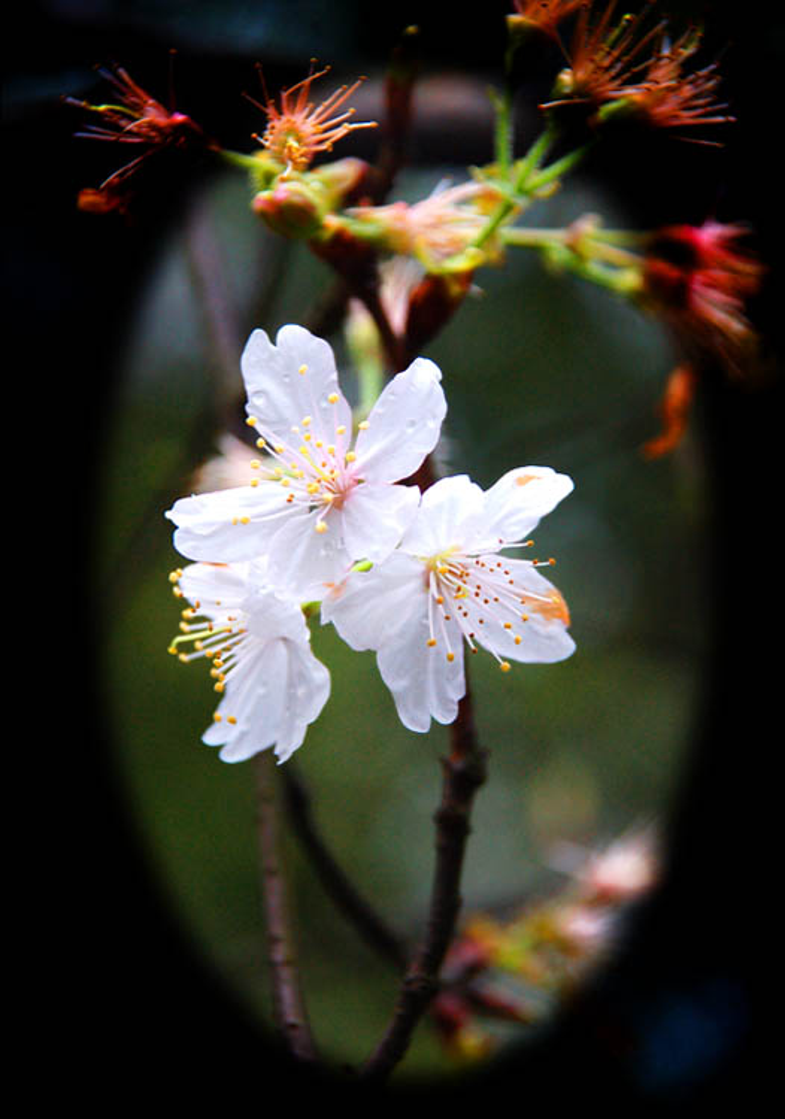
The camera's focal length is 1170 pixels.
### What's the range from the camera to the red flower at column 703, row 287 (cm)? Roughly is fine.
16 centimetres

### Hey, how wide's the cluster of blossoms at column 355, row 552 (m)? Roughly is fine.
0.05 metres

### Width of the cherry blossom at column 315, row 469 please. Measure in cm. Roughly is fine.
3 centimetres

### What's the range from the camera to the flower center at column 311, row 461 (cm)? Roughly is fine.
14 centimetres

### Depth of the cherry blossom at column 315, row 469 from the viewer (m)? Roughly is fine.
0.14 metres

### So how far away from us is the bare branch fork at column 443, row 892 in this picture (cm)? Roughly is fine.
15 centimetres

